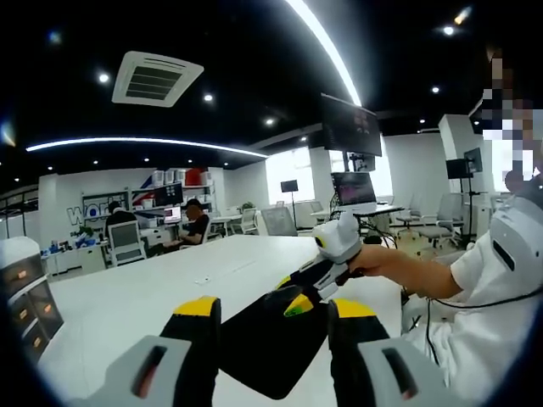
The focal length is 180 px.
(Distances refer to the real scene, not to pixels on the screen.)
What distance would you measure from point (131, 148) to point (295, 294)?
5017mm

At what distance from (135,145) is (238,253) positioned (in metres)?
4.39

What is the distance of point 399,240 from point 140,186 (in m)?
6.47

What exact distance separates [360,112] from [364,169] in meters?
0.98

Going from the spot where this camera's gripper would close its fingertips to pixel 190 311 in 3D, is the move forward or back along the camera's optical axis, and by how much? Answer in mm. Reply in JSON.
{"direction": "back", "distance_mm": 40}

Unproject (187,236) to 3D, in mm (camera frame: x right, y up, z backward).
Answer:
(-1108, -277, -2057)

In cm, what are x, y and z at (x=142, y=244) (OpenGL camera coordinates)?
(-171.6, -38.3, -182.4)

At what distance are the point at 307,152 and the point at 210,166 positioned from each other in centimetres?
333.1

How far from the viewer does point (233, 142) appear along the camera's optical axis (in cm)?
466.5

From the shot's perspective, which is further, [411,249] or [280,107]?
[280,107]

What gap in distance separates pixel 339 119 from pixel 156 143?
14.599 feet

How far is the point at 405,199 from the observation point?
3.54 meters

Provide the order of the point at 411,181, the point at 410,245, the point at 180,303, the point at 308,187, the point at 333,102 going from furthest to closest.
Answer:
the point at 308,187, the point at 411,181, the point at 410,245, the point at 333,102, the point at 180,303

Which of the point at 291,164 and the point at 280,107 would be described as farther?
the point at 291,164

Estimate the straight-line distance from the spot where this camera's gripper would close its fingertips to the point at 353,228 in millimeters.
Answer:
205

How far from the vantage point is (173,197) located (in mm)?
2622

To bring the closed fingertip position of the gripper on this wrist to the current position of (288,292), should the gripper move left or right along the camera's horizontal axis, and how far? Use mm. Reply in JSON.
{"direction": "right", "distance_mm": 28}

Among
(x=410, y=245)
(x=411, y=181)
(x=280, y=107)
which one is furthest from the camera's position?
(x=411, y=181)

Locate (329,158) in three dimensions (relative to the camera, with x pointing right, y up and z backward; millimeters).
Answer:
(1589, 1650, -4832)

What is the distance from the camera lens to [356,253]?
291mm

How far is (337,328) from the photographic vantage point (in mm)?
76

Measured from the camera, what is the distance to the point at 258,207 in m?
6.12

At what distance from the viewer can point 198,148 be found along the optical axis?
4.59m

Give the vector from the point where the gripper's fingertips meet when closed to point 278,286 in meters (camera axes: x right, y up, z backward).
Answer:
(0.011, -0.097, -0.227)

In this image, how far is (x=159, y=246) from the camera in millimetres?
1973

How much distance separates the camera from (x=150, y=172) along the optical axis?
4.29 m

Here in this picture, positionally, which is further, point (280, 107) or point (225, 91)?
point (280, 107)
